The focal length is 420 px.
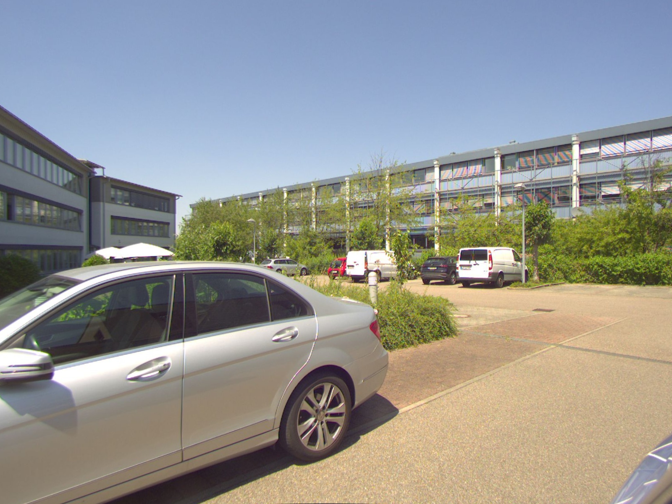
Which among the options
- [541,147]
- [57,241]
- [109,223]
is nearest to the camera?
[57,241]

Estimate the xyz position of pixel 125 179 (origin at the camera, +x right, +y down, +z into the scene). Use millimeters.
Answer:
(-23022, -7578, 45039)

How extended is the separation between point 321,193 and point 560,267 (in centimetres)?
2736

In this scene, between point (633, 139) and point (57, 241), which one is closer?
point (633, 139)

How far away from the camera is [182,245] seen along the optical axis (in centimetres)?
1126

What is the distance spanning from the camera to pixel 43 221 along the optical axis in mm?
29345

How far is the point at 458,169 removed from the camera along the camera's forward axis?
3886 centimetres

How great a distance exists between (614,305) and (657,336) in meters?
5.47

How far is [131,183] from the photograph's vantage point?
47.0 m

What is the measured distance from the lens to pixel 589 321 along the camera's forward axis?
9.68m

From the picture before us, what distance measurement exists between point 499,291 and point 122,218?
42017 mm

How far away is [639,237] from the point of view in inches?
811

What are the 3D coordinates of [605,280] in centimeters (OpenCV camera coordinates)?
(1323, 135, 2083)

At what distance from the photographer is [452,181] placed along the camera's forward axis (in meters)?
39.3

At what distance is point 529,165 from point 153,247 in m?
29.3

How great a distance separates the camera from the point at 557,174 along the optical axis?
105 ft

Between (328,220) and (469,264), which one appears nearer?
(469,264)

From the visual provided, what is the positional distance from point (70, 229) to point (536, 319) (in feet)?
122

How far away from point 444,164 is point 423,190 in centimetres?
468

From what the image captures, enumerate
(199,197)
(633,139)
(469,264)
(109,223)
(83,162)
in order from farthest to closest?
1. (199,197)
2. (109,223)
3. (83,162)
4. (633,139)
5. (469,264)

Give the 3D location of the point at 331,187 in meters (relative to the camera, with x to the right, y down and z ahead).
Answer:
(-0.52, -7.16, 47.62)

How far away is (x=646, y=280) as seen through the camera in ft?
63.7
